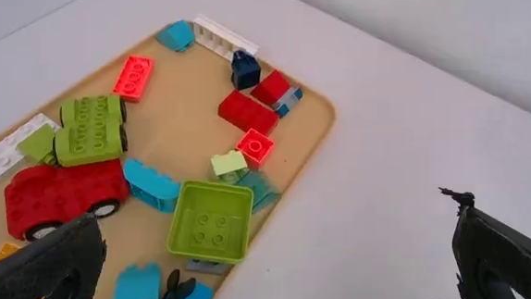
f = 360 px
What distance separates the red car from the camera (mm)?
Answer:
308 millimetres
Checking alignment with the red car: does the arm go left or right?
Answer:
left
